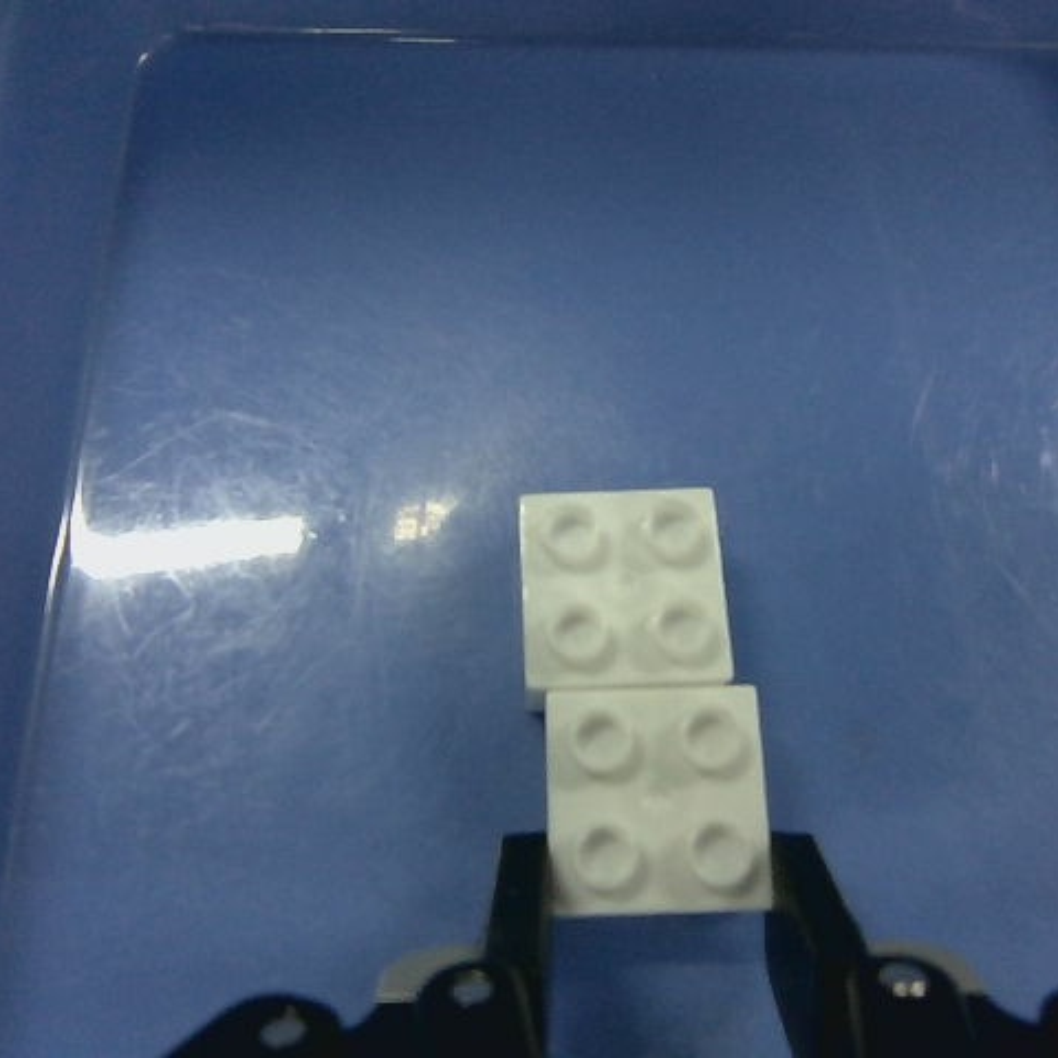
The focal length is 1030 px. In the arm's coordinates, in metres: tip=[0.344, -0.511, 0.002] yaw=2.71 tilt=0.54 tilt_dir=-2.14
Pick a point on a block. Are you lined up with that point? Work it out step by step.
Block: at (657, 810)
Spot straight below the gripper: (657, 898)
Error right in the picture ≈ -0.001 m
Error up in the picture ≈ 0.010 m
Picture right, in the arm's axes = (cos(yaw), sin(yaw)) = (cos(2.71), sin(2.71)) = (-0.908, 0.418)
Picture up, in the arm's axes = (-sin(yaw), cos(yaw)) = (-0.418, -0.908)
Move = error right × picture right + error up × picture up = -0.001 × (-0.908, 0.418) + 0.010 × (-0.418, -0.908) = (-0.003, -0.009) m
New position = tip + move = (0.344, -0.511) + (-0.003, -0.009) = (0.341, -0.520) m
Length of the move = √((-0.003)² + (-0.009)²) = 0.009 m
Lined up (within 0.02 m)? 0.009 < 0.02, so yes
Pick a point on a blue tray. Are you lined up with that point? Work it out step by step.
Blue tray: at (256, 287)
Spot straight below the gripper: (657, 898)
Error right in the picture ≈ -0.073 m
Error up in the picture ≈ 0.113 m
Picture right, in the arm's axes = (cos(yaw), sin(yaw)) = (cos(2.71), sin(2.71)) = (-0.908, 0.418)
Picture up, in the arm's axes = (-sin(yaw), cos(yaw)) = (-0.418, -0.908)
Move = error right × picture right + error up × picture up = -0.073 × (-0.908, 0.418) + 0.113 × (-0.418, -0.908) = (0.019, -0.133) m
New position = tip + move = (0.344, -0.511) + (0.019, -0.133) = (0.363, -0.644) m
Length of the move = √(0.019² + (-0.133)²) = 0.134 m
Lined up (within 0.02 m)? 0.134 ≥ 0.02, so no
